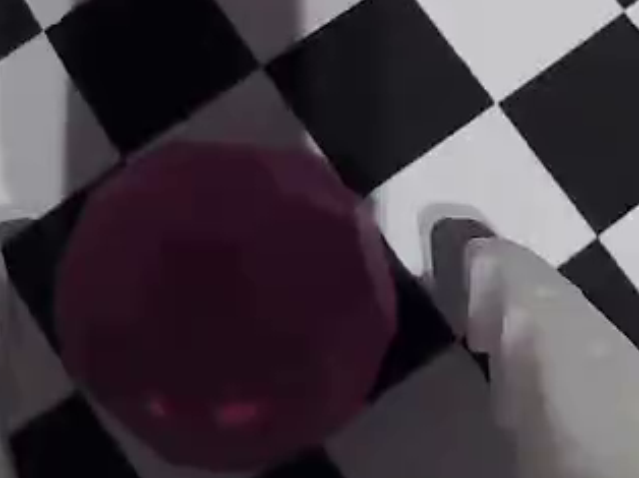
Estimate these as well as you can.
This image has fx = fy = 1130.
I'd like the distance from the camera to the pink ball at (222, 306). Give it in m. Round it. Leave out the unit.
0.10
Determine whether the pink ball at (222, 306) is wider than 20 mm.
Yep
